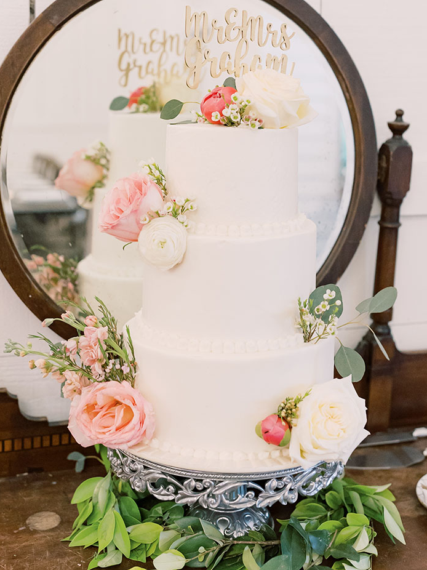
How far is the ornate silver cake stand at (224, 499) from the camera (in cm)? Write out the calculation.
Opposite edges: (108, 459), (343, 472)
Real size ≈ 32.8 cm
Size in pixels = √((343 − 108)² + (472 − 459)²) = 235 px
Focal length ≈ 710 px
Depth = focal length × real size / size in pixels = 710 × 32.8 / 235 = 99.1 cm
